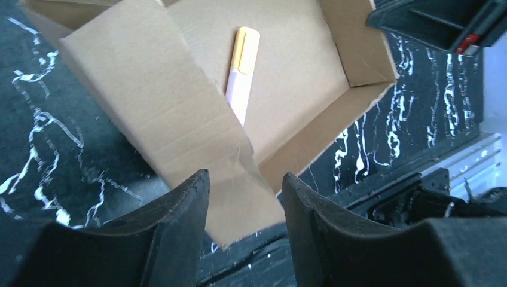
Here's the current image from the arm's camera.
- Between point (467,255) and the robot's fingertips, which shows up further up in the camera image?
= the robot's fingertips
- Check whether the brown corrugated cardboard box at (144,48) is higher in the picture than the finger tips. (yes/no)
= yes
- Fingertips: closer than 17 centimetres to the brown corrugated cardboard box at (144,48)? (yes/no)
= yes
